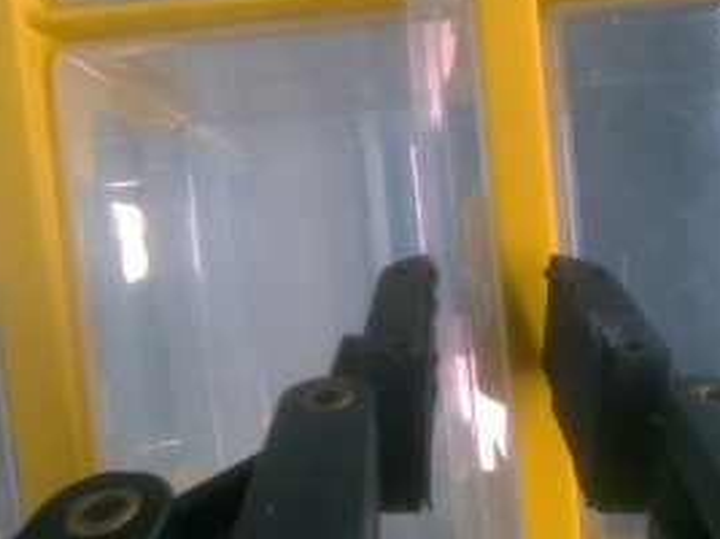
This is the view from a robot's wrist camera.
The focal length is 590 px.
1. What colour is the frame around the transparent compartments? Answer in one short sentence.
The frame is yellow.
2. Which is nearer in depth, the yellow bar located at (511, 141) or the spot at (556, 357)?
The spot at (556, 357) is in front.
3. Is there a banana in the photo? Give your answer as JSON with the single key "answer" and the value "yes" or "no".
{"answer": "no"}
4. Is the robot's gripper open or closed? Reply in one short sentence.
The gripper is open.
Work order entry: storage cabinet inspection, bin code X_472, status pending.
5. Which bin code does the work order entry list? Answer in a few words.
Bin code X_472
